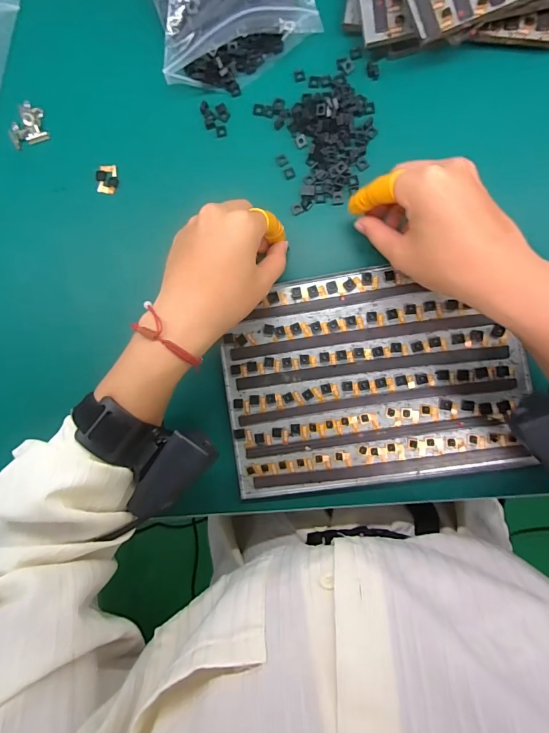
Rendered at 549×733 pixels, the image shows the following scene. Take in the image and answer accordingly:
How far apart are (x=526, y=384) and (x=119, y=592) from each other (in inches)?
47.44

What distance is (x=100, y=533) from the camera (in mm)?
272

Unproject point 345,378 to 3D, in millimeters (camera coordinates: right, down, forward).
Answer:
(61, 10, 337)

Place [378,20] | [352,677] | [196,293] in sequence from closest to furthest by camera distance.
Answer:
[352,677] < [196,293] < [378,20]

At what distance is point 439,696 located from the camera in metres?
0.181

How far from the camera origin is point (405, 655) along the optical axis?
0.197 meters

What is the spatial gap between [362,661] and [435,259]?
0.227m

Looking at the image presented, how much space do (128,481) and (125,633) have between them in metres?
0.099

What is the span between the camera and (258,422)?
1.134 feet

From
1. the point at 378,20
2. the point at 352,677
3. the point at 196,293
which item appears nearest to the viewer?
the point at 352,677

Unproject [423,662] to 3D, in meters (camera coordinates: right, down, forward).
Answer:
(0.073, 0.145, 0.193)

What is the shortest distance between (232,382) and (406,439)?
0.512 ft

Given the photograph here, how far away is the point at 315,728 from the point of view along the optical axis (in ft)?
0.585

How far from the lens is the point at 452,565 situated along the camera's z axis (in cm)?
25.3

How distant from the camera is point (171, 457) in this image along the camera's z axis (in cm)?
26.8

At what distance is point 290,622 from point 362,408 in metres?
0.170

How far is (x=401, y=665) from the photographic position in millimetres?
195

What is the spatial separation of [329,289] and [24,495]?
268mm

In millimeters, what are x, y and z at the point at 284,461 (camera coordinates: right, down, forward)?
(8, 82, 341)

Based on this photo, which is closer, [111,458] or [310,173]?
[111,458]

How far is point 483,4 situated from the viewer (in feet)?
0.982

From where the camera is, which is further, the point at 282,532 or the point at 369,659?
the point at 282,532
